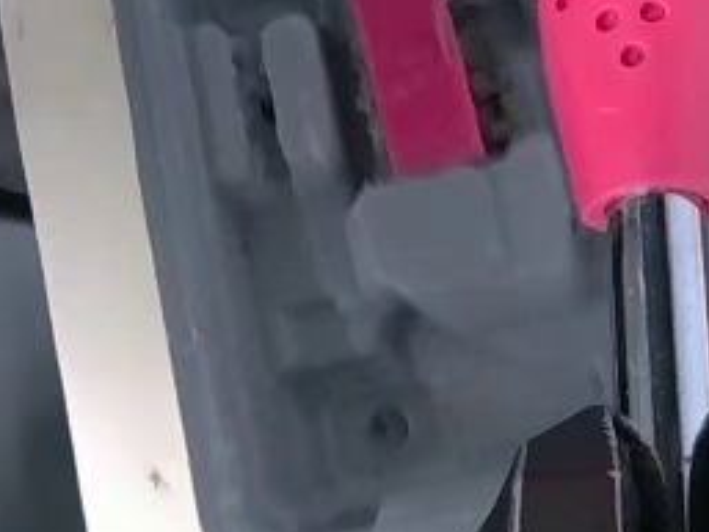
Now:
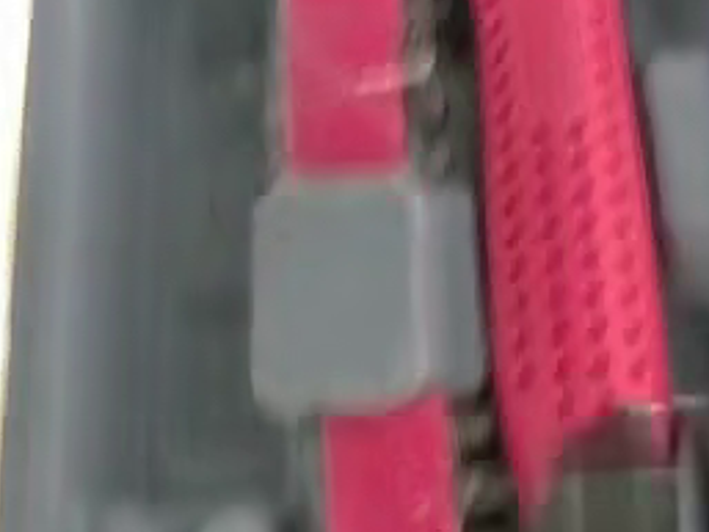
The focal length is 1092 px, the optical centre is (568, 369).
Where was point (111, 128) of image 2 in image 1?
out of view
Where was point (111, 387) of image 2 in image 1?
out of view
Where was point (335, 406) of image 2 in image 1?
out of view
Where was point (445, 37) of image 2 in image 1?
out of view
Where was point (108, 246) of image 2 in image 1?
out of view
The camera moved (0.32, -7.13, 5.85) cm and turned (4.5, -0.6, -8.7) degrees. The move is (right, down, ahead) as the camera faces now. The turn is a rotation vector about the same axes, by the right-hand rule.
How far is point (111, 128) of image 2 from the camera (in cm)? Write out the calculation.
In image 1: out of view, so can't triangulate
Depth ≈ 15.1 cm
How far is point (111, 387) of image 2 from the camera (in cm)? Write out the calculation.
In image 1: out of view, so can't triangulate
Depth ≈ 14.2 cm
